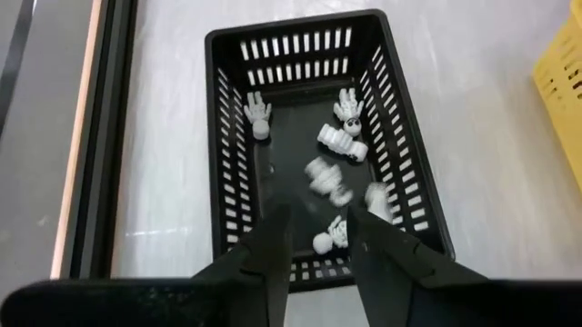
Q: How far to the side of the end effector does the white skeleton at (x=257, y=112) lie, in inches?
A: Left 1.4 inches.
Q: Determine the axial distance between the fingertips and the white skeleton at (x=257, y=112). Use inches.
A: 4.6 inches.
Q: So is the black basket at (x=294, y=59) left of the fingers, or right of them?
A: Left.
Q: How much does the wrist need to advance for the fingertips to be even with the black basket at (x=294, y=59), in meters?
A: 0.122 meters.
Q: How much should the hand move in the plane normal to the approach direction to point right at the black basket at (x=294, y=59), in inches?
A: Left 0.4 inches, then up 2.2 inches.
